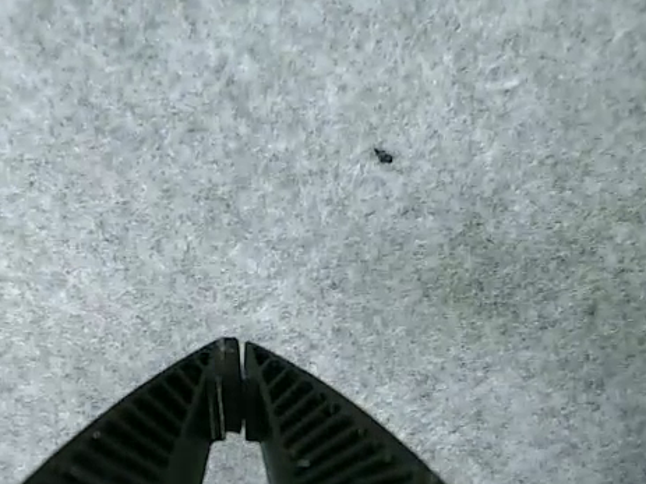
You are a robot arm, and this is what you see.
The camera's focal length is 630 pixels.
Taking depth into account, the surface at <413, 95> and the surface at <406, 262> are 4.8 centimeters apart.
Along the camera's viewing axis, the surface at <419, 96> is 17.1 centimeters out.
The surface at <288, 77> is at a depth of 16.7 centimeters.
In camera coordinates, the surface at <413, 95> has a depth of 17.1 centimeters.
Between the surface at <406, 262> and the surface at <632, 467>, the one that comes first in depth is the surface at <406, 262>.
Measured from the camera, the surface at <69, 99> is 18.6 centimeters away.
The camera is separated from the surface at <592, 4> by 16.7 centimeters.
